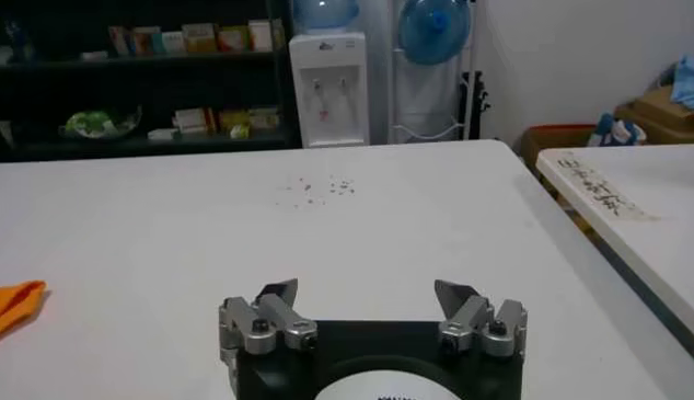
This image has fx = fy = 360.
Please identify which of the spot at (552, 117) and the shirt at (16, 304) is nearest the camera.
shirt at (16, 304)
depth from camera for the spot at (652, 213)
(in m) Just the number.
0.352
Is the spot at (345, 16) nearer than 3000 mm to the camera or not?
Yes.
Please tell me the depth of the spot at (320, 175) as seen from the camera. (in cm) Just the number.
57.0
